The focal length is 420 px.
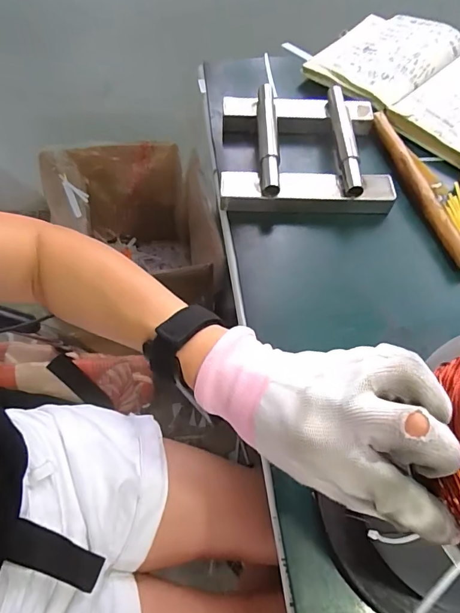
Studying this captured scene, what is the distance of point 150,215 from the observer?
104.8cm

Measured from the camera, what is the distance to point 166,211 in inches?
41.24

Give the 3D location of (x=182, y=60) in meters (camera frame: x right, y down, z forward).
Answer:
(-0.181, -0.951, 1.605)

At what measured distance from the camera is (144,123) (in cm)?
119.3

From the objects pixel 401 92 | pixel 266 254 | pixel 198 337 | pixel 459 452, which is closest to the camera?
pixel 459 452

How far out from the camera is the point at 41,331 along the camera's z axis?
23.20 inches

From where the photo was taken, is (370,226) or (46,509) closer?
(46,509)

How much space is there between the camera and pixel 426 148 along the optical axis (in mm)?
542

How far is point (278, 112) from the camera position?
535mm

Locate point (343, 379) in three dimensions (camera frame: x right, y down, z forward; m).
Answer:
(0.055, 0.035, 0.200)

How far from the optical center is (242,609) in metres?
0.48

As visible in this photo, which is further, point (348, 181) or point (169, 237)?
point (169, 237)

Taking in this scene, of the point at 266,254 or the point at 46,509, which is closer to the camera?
the point at 46,509

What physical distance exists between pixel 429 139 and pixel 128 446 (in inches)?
21.35

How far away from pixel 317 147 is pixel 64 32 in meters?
1.32

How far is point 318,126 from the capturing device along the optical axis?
54.2cm

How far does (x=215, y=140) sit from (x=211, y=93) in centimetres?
9.7

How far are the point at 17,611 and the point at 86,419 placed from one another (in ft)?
0.66

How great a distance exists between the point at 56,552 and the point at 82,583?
58 mm

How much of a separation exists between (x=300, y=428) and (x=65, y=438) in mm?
379

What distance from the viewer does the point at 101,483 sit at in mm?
463

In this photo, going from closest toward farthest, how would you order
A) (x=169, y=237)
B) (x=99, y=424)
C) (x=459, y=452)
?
(x=459, y=452) → (x=99, y=424) → (x=169, y=237)

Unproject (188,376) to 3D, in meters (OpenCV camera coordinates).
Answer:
(-0.027, 0.046, 0.277)
